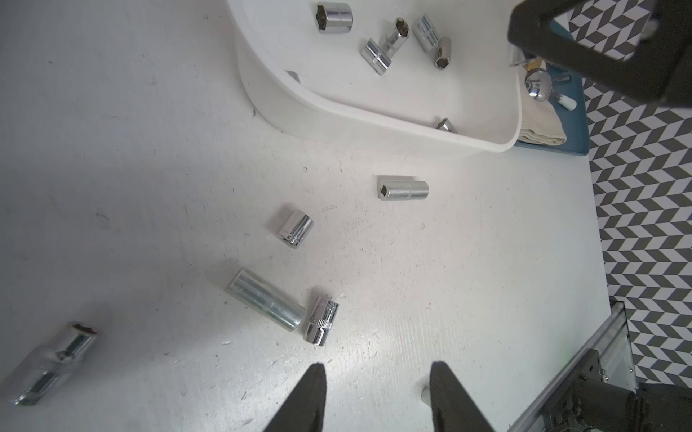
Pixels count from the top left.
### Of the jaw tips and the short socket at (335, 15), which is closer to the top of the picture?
The short socket at (335, 15) is nearer the top of the picture than the jaw tips.

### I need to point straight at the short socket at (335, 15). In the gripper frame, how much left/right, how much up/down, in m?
The gripper should go 0.021 m to the left and 0.143 m up.

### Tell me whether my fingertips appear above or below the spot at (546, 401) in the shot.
In the shot, the fingertips are above the spot at (546, 401).

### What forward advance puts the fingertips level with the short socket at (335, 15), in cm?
Approx. 18.6 cm.

